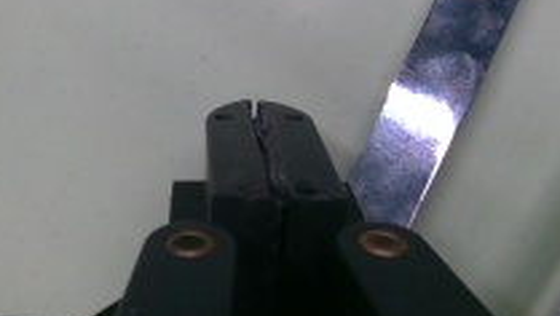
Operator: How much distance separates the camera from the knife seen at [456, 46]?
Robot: Close to 12.1 cm.
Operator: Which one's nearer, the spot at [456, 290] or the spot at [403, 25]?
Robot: The spot at [456, 290] is the nearer one.
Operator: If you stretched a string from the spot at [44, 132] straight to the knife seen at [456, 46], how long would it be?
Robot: About 8.9 cm, straight-line.
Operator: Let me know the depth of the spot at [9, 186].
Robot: Roughly 11.9 cm from the viewpoint.
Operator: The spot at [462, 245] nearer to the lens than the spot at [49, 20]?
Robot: Yep.
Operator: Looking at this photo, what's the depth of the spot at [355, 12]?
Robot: I'd say 12.7 cm.
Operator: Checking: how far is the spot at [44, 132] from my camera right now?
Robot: The camera is 12.3 cm from the spot at [44, 132].
